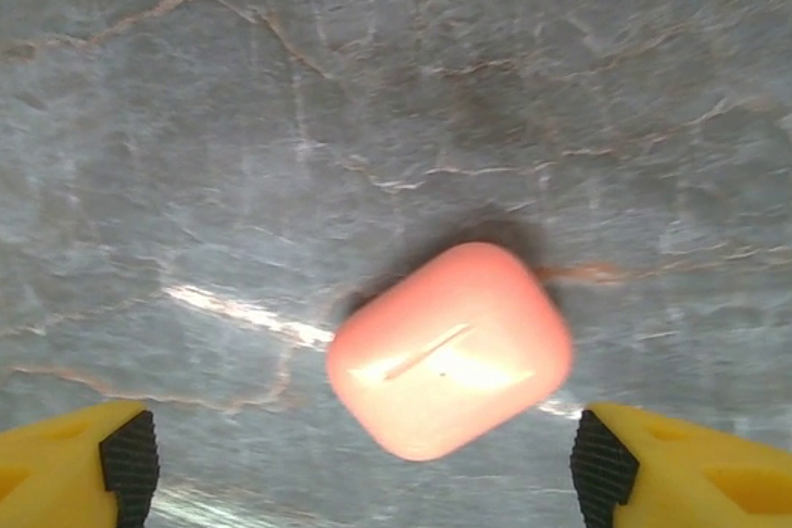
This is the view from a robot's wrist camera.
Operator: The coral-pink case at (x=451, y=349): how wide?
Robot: 58 mm
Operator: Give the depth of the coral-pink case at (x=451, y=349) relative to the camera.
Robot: 140 mm
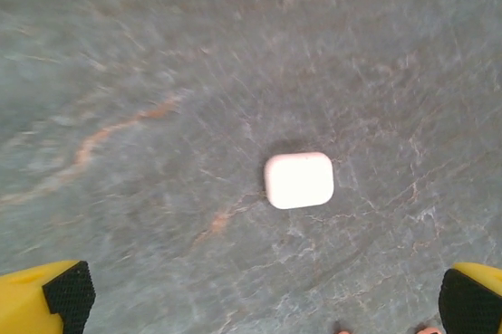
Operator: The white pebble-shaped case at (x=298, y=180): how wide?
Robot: 59 mm
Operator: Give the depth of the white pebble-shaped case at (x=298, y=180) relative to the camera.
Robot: 287 mm
